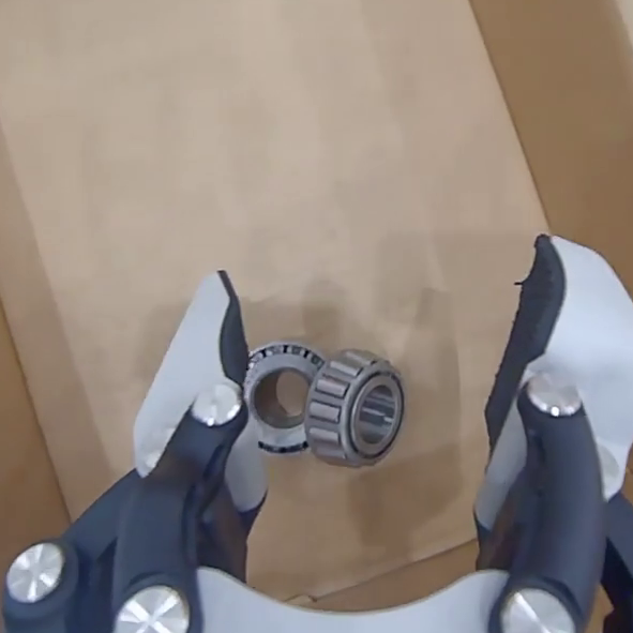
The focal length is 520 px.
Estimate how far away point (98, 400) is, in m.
0.176
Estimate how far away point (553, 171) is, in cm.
17.5
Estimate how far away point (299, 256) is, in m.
0.184
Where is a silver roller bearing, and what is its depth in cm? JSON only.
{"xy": [355, 415], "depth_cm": 15.6}
